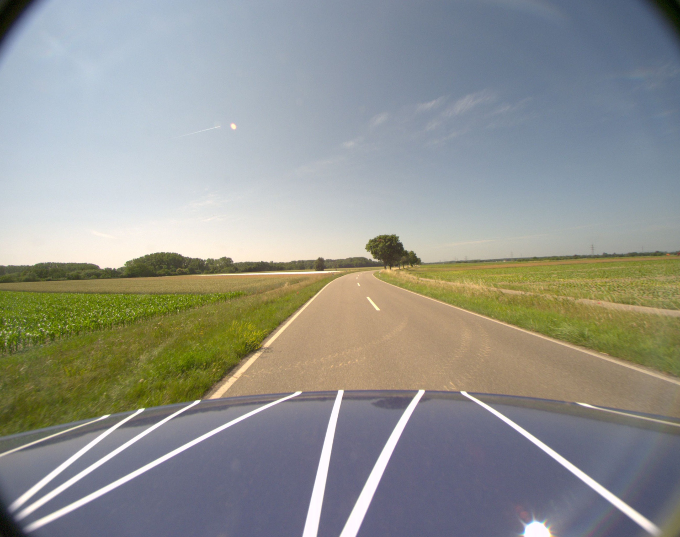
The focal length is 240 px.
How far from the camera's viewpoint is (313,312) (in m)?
9.15

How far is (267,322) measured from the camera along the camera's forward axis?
720 centimetres

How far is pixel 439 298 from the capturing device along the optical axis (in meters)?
11.4

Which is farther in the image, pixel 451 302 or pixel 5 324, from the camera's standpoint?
pixel 5 324

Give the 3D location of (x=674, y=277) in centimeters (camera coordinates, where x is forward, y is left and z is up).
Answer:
(2606, -3634, -63)

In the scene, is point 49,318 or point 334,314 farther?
point 49,318

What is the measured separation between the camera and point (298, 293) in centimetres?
1545

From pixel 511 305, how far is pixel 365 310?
549 centimetres

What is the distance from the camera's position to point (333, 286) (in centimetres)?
2121

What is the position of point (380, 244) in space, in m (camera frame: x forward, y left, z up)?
(62.89, -10.18, 6.94)

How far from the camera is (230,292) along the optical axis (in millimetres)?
21453

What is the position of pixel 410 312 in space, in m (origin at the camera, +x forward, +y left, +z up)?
(8.89, -2.56, -1.52)

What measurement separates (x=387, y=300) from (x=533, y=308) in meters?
5.84

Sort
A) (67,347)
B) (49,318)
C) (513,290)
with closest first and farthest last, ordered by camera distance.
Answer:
(67,347) → (49,318) → (513,290)

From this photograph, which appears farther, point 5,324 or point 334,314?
point 5,324

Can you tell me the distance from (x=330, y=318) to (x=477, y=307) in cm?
529

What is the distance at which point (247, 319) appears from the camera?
829 centimetres

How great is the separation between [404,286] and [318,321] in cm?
1168

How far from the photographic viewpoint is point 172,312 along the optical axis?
42.8 feet

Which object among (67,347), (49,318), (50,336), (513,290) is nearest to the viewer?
(67,347)

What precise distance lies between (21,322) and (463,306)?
2128 centimetres

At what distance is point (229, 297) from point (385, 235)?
166ft

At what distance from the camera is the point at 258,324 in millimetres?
6816
